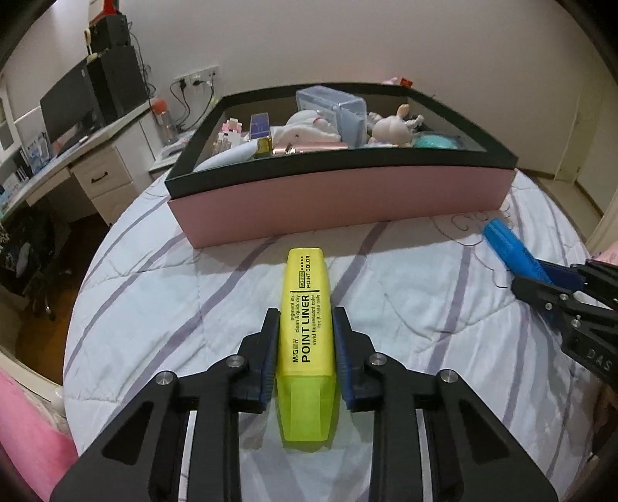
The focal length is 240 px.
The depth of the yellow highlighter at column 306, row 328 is 11 centimetres.
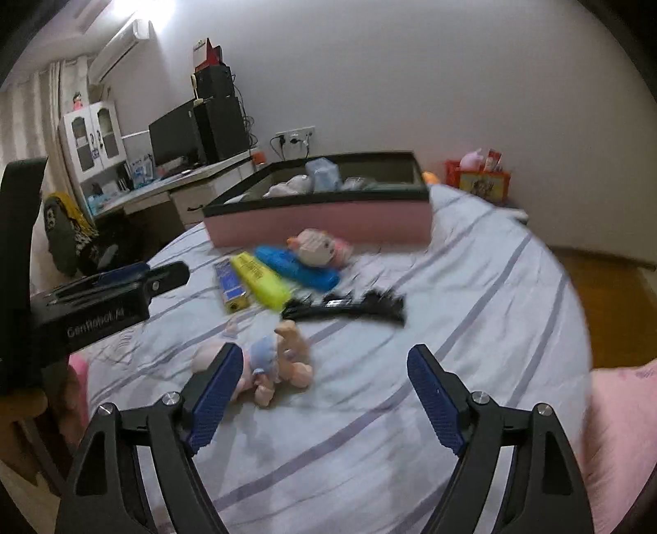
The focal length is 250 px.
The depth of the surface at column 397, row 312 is 17 centimetres.
